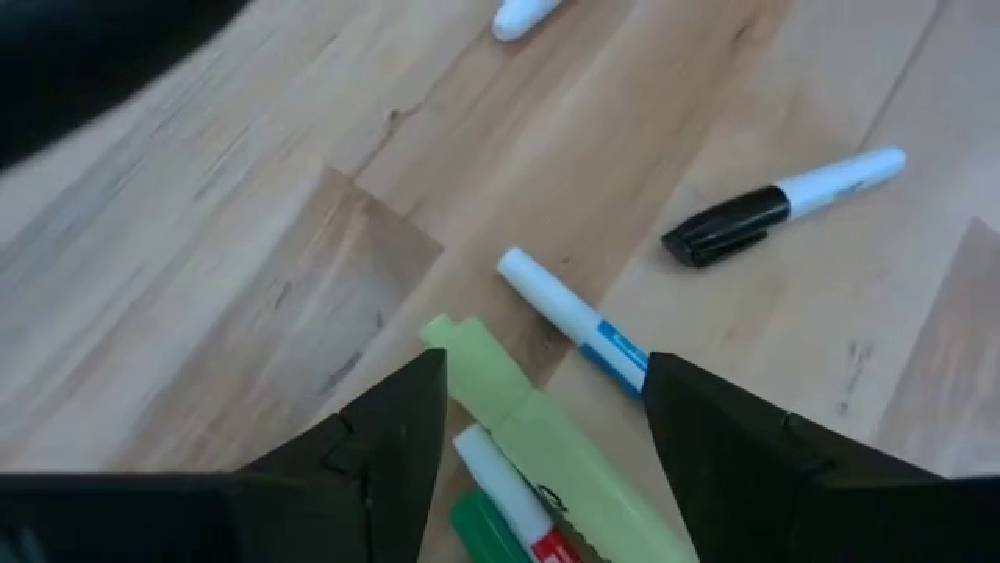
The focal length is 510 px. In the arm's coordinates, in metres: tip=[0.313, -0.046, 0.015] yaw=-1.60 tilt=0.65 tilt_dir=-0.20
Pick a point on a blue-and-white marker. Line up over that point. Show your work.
Blue-and-white marker: at (577, 319)
Spot straight below the gripper: (533, 383)
Gap right in the image ≈ 0.012 m
Gap up in the image ≈ 0.015 m
Image right, in the arm's axes = (cos(yaw), sin(yaw)) = (cos(-1.60), sin(-1.60)) = (-0.029, -1.000)
Image up, in the arm's axes = (-sin(yaw), cos(yaw)) = (1.000, -0.029)
Move = gap right * image right + gap up * image up = 0.012 * (-0.029, -1.000) + 0.015 * (1.000, -0.029) = (0.015, -0.012) m
Target = tip + move = (0.313, -0.046) + (0.015, -0.012) = (0.328, -0.058) m
Length of the move = sqrt(0.015^2 + (-0.012)^2) = 0.019 m
Lined up to begin with (within 0.02 m)? 0.019 < 0.02, so yes
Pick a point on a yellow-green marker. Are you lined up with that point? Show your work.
Yellow-green marker: at (538, 454)
Spot straight below the gripper: (533, 383)
Gap right in the image ≈ 0.000 m
Gap up in the image ≈ -0.017 m
Image right, in the arm's axes = (cos(yaw), sin(yaw)) = (cos(-1.60), sin(-1.60)) = (-0.029, -1.000)
Image up, in the arm's axes = (-sin(yaw), cos(yaw)) = (1.000, -0.029)
Move = gap right * image right + gap up * image up = 0.000 * (-0.029, -1.000) + (-0.017) * (1.000, -0.029) = (-0.017, 0.000) m
Target = tip + move = (0.313, -0.046) + (-0.017, 0.000) = (0.296, -0.046) m
Length of the move = sqrt((-0.017)^2 + 0.000^2) = 0.017 m
Lined up (within 0.02 m)? 0.017 < 0.02, so yes
